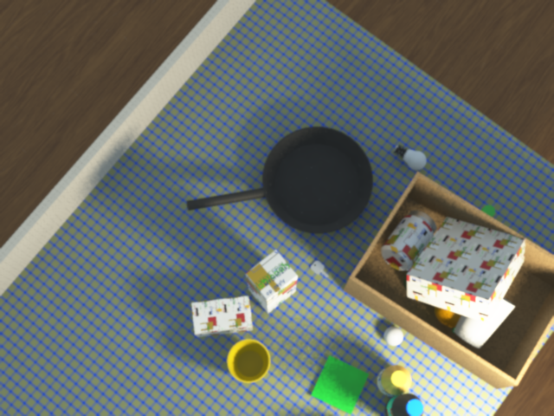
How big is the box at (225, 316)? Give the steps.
Actual span ≈ 11.7 cm
Edges: (193, 320), (250, 313)
Apparent span = √((250 − 193)² + (320 − 313)²) = 57 px
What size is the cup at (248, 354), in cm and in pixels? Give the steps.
Actual span ≈ 8.7 cm
Edges: (248, 340), (248, 382)
Apparent span = 382 − 340 = 42 px
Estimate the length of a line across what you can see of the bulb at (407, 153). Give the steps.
Actual span ≈ 7.3 cm
Edges: (398, 145), (423, 166)
Apparent span = √((423 − 398)² + (166 − 145)²) = 33 px
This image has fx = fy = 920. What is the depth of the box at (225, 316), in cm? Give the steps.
Distance from the camera = focal length × actual span ÷ apparent span = 920 × 11.7 ÷ 57 = 188.8 cm
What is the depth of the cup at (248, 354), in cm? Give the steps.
Distance from the camera = focal length × actual span ÷ apparent span = 920 × 8.7 ÷ 42 = 190.6 cm
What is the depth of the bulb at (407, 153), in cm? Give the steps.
Distance from the camera = focal length × actual span ÷ apparent span = 920 × 7.3 ÷ 33 = 203.5 cm
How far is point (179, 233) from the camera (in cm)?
200.9
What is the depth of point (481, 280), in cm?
175.5
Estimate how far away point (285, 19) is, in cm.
212.7
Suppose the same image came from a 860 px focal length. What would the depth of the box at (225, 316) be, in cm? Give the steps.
Distance from the camera = focal length × actual span ÷ apparent span = 860 × 11.7 ÷ 57 = 176.5 cm
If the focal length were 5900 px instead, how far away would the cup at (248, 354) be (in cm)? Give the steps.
Distance from the camera = focal length × actual span ÷ apparent span = 5900 × 8.7 ÷ 42 = 1222.1 cm
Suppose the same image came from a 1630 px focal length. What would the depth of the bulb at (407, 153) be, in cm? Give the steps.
Distance from the camera = focal length × actual span ÷ apparent span = 1630 × 7.3 ÷ 33 = 360.6 cm
